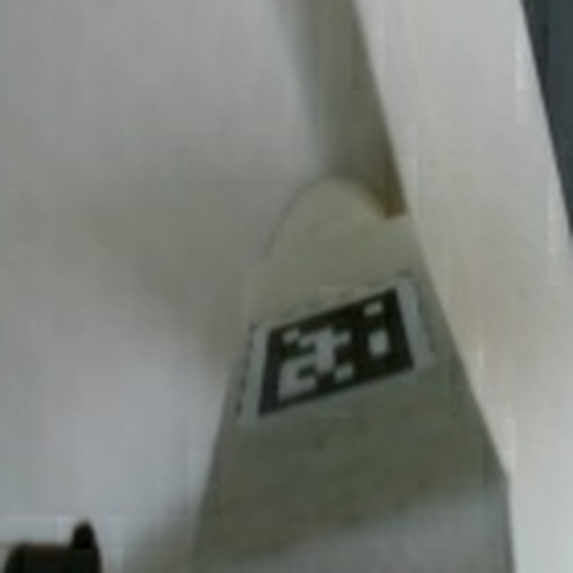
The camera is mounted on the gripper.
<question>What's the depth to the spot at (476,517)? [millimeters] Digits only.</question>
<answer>63</answer>
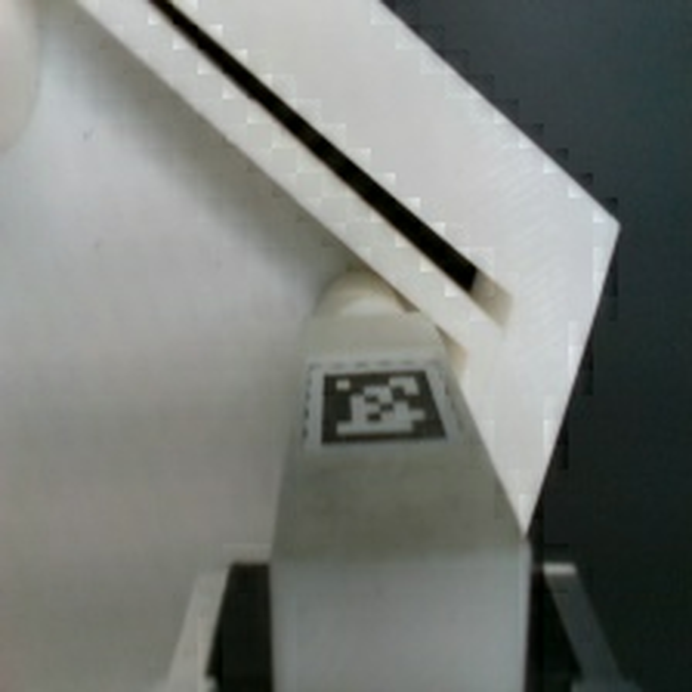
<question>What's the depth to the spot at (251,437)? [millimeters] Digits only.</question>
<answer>148</answer>
